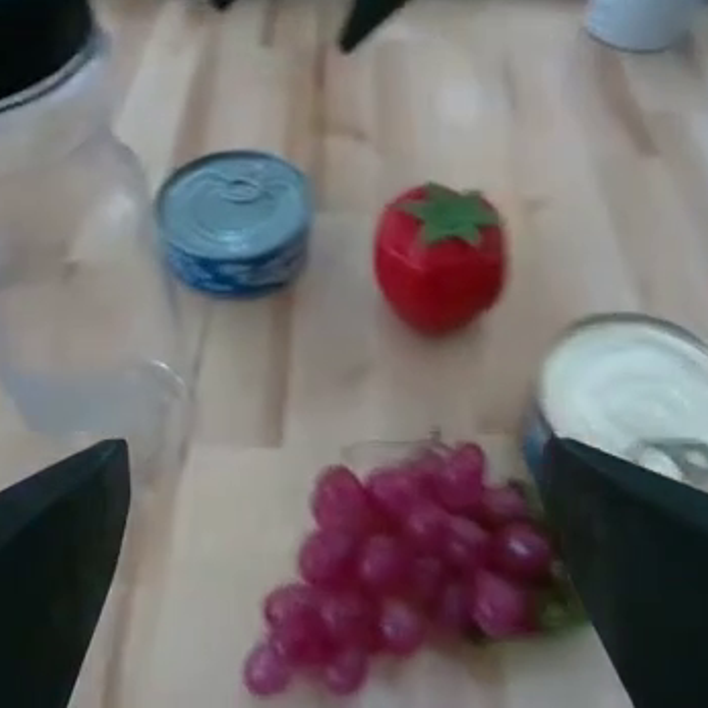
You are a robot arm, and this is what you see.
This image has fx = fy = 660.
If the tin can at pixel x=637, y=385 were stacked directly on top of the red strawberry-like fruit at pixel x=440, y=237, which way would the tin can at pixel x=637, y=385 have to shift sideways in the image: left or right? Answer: left
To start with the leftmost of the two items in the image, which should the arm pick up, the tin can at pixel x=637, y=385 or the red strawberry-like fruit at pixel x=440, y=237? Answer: the red strawberry-like fruit
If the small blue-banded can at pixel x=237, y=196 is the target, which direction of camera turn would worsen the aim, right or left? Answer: right
